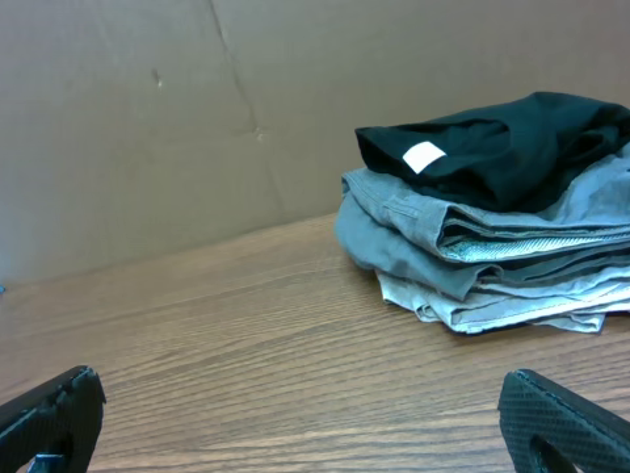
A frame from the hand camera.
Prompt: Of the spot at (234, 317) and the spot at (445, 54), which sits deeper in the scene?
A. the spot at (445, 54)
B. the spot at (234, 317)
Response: A. the spot at (445, 54)

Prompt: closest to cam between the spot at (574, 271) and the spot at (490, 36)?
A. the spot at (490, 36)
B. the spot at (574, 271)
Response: B. the spot at (574, 271)

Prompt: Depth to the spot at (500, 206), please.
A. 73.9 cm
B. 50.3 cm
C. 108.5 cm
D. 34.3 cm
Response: D. 34.3 cm

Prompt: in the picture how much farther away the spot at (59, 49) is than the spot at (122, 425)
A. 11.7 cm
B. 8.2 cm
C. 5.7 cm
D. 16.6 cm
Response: D. 16.6 cm

